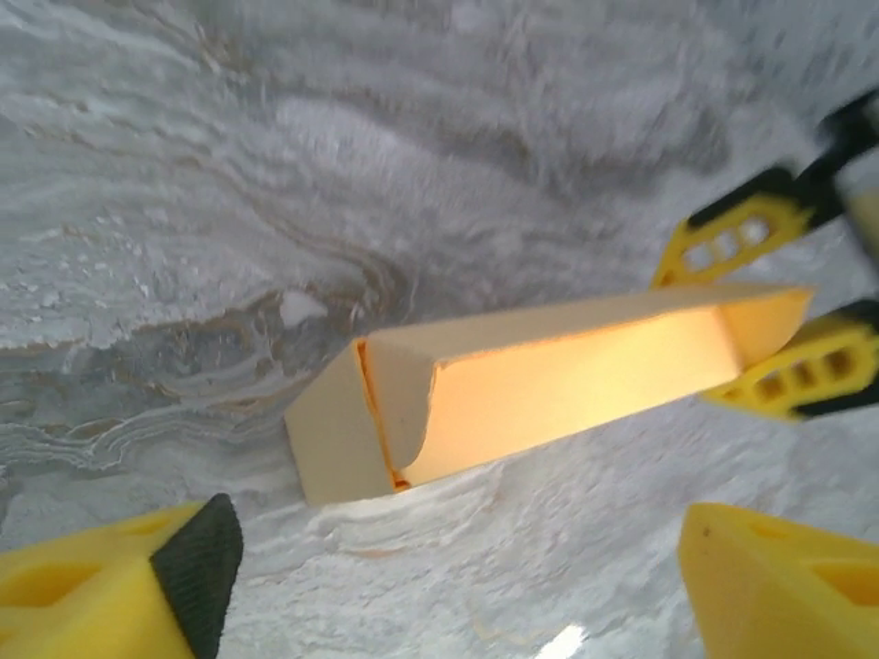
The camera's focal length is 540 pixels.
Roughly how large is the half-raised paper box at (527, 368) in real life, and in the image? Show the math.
Real size ≈ 19.6 cm
Edge pixels: (290, 441), (796, 287)
Size in the image = √((796 − 290)² + (441 − 287)²) = 529 px
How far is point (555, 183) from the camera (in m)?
0.364
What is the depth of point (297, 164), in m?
0.284
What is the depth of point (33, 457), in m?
0.186
